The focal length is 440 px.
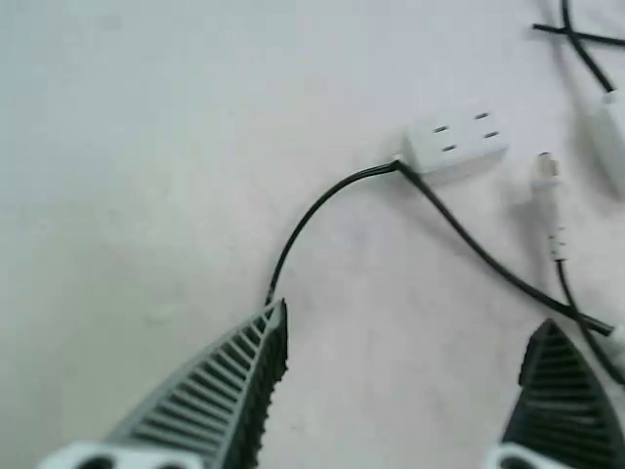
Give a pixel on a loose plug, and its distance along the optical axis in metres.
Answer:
[545,176], 0.217 metres

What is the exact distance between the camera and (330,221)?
23.5cm

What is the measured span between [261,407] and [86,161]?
221 mm

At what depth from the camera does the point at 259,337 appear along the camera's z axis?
0.346ft

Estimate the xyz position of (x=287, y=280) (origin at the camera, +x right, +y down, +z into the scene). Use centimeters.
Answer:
(-1.3, 2.4, 22.6)

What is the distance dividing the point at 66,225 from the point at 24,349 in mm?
68

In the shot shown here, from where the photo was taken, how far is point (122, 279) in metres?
0.23

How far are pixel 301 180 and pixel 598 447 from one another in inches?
7.49

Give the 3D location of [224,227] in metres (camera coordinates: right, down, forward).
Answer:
(-0.049, -0.004, 0.239)

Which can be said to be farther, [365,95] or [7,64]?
[7,64]

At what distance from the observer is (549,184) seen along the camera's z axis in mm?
212

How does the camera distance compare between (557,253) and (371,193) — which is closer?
(557,253)

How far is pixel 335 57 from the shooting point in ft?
0.90

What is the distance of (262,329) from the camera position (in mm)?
112

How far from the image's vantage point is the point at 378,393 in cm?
20.4

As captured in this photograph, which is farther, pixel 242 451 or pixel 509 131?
pixel 509 131

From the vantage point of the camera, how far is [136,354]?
21.9 cm

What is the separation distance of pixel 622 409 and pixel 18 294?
0.30 meters

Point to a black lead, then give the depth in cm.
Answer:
(317, 203), 23.8 cm
